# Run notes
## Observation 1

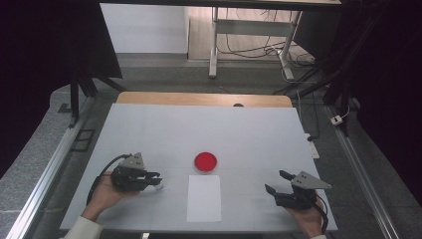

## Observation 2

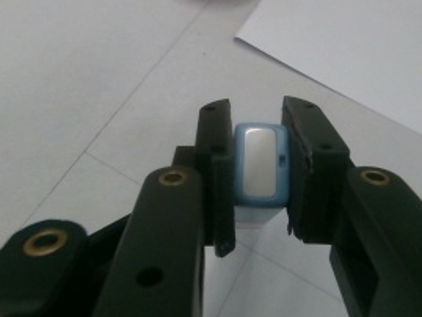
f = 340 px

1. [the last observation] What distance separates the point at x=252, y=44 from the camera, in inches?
7.7
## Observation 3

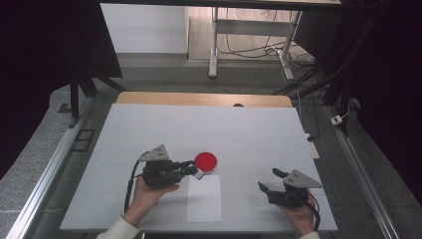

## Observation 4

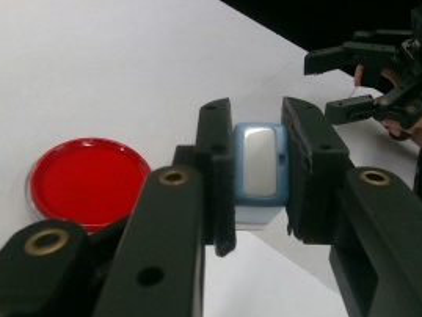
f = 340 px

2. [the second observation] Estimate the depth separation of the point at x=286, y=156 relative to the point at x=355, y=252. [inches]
0.9
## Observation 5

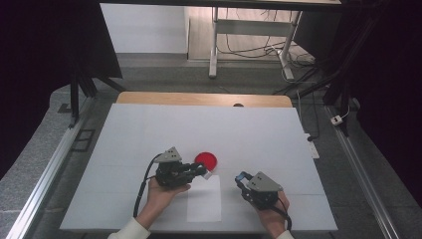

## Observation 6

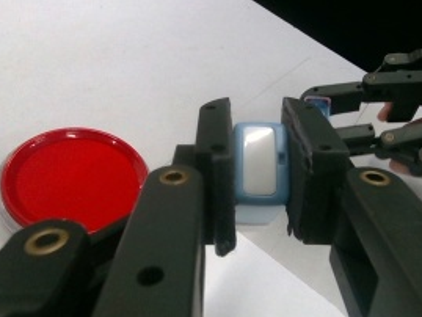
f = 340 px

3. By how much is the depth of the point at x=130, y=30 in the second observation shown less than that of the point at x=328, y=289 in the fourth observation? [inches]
1.5
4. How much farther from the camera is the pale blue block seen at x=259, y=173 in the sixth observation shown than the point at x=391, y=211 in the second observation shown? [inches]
1.3
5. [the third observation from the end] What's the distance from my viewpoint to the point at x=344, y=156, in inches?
3.2
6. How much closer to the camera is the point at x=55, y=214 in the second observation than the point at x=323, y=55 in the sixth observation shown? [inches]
11.3
